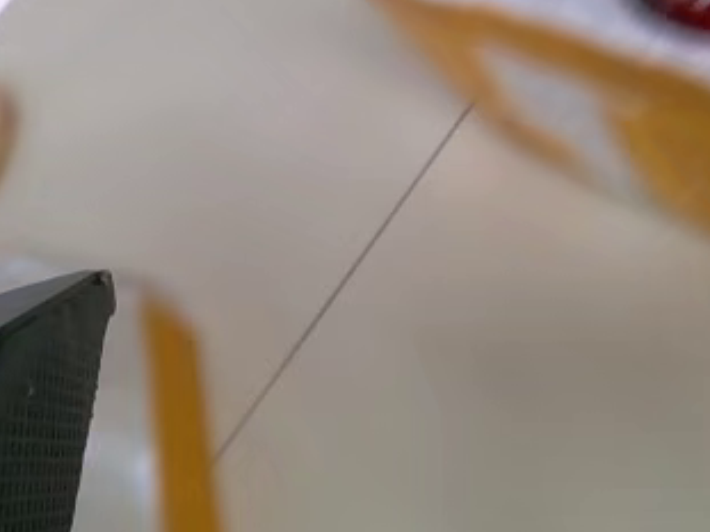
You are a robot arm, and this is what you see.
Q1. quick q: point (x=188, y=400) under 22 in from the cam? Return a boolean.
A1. true

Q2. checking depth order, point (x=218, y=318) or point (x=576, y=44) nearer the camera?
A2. point (x=576, y=44)

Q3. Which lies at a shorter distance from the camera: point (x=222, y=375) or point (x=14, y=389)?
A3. point (x=14, y=389)

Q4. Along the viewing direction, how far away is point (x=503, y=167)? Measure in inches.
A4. 12.9

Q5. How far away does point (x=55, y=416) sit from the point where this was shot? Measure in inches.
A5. 3.3

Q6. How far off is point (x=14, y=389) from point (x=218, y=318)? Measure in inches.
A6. 11.7

